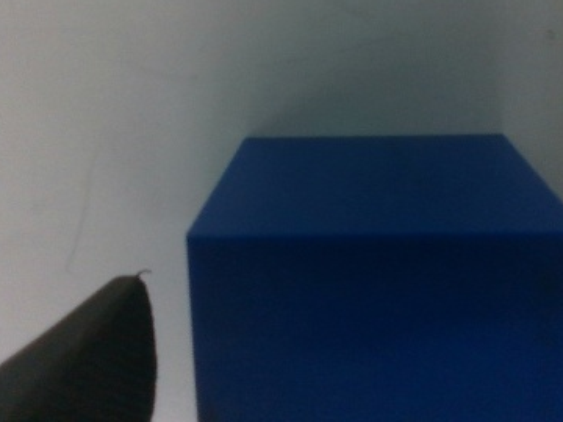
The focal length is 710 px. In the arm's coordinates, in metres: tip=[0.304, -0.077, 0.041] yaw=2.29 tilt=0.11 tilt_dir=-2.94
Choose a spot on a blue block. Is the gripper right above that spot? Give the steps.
Blue block: at (388, 247)
Going straight down, the gripper lands at: (368, 325)
Gap right in the image ≈ 0.002 m
Gap up in the image ≈ 0.022 m
Image right, in the arm's axes = (cos(yaw), sin(yaw)) = (cos(2.29), sin(2.29)) = (-0.659, 0.752)
Image up, in the arm's axes = (-sin(yaw), cos(yaw)) = (-0.752, -0.659)
Move = gap right * image right + gap up * image up = 0.002 * (-0.659, 0.752) + 0.022 * (-0.752, -0.659) = (-0.018, -0.013) m
Goal = tip + move = (0.304, -0.077) + (-0.018, -0.013) = (0.286, -0.090) m
Length of the move = sqrt((-0.018)^2 + (-0.013)^2) = 0.022 m
Lined up (within 0.02 m)? 0.022 >= 0.02, so no
